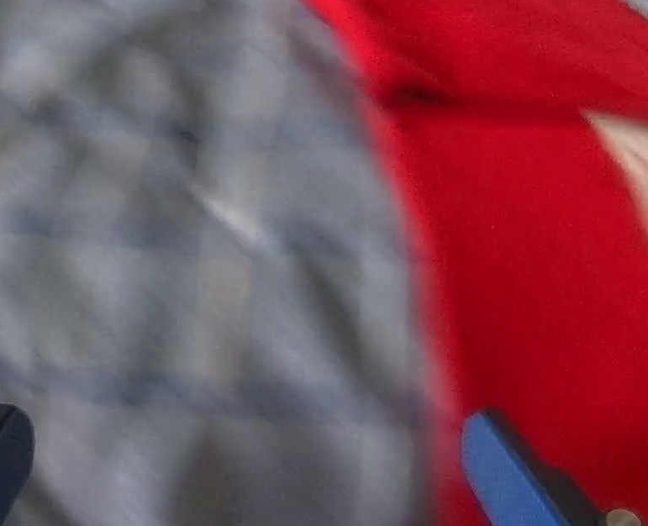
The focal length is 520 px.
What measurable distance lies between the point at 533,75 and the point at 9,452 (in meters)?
0.26

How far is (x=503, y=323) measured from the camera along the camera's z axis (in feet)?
0.49

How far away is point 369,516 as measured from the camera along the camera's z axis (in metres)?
0.12

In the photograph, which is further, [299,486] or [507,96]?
[507,96]

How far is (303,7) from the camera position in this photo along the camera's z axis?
248 millimetres

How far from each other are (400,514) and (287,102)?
0.15m

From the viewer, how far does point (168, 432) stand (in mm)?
123

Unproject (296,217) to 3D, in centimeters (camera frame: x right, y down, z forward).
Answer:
(-0.9, -1.4, 16.1)

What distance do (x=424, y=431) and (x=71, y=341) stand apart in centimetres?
10.0

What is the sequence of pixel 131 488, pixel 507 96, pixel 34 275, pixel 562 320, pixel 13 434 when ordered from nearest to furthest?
1. pixel 13 434
2. pixel 131 488
3. pixel 34 275
4. pixel 562 320
5. pixel 507 96

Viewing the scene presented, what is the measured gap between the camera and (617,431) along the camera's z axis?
0.14 metres

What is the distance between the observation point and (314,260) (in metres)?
0.15

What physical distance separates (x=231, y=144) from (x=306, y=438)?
10.2 centimetres

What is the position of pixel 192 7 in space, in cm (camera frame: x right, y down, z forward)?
(-6.2, -12.9, 23.3)

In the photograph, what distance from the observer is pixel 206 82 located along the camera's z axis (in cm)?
19.6

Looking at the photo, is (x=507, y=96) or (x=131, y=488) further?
(x=507, y=96)

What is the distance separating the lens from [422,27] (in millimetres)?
241
